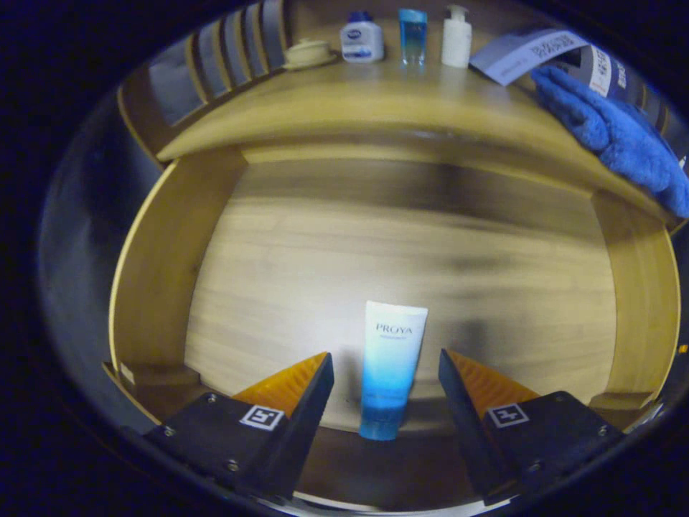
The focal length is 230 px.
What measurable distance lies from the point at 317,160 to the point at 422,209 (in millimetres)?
159

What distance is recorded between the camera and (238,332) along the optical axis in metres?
0.20

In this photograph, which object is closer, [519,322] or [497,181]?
[519,322]

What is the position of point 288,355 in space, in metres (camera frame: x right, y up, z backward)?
(-0.053, -0.096, -0.187)

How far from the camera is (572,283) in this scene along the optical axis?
165 mm

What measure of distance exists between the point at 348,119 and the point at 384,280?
0.15 metres

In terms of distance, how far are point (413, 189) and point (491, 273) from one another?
134 millimetres

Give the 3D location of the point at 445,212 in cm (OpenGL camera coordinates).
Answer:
(10.3, 5.6, -22.4)

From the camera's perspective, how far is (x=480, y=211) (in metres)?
0.22

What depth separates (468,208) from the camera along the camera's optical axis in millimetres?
222

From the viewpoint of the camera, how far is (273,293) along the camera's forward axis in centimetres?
21.4

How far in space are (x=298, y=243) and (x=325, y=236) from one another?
0.03m

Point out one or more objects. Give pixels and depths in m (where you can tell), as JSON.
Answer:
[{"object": "table", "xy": [355, 108], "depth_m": 0.133}, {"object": "open drawer", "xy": [162, 286]}, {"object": "small round dish", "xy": [307, 54]}, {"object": "white pump bottle", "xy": [456, 36]}, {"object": "white-and-blue tube", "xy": [390, 370]}, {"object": "blue towel", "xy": [613, 136]}]

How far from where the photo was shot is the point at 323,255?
223mm

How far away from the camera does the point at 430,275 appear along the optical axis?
19.8 cm

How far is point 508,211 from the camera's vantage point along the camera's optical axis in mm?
214
